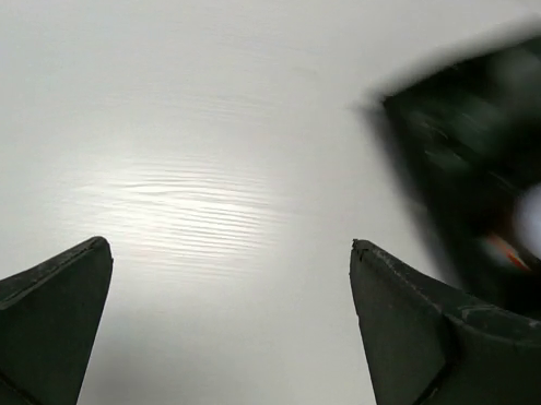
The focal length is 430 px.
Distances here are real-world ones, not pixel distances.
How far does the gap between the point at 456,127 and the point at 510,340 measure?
14.53 inches

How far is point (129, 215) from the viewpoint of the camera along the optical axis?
0.331 meters

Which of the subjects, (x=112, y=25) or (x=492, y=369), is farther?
(x=112, y=25)

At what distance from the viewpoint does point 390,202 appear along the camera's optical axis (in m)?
0.413

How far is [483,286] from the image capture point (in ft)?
1.336

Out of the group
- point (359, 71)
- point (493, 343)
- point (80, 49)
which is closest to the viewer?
point (493, 343)

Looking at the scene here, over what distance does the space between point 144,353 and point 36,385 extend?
239 mm

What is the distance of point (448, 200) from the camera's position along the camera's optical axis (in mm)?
383

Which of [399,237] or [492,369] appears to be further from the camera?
[399,237]

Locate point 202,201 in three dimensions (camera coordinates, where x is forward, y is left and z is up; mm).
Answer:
(352, 56, 1)

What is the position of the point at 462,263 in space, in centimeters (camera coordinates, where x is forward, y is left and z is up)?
(40.6, -17.7, -5.6)

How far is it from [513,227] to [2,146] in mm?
425

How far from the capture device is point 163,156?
347 millimetres

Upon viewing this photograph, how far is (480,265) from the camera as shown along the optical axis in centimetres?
39.6

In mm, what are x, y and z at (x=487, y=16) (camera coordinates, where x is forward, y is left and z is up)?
(498, -247, 211)

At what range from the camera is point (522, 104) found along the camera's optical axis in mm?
404

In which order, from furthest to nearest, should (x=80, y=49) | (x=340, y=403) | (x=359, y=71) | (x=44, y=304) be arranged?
(x=359, y=71) → (x=340, y=403) → (x=80, y=49) → (x=44, y=304)

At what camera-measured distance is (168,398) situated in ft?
1.045

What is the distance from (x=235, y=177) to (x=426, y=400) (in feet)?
0.951

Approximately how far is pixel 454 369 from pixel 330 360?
30.9cm

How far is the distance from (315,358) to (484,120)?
0.261 meters

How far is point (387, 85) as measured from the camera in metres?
0.435

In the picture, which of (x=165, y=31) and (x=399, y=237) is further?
(x=399, y=237)
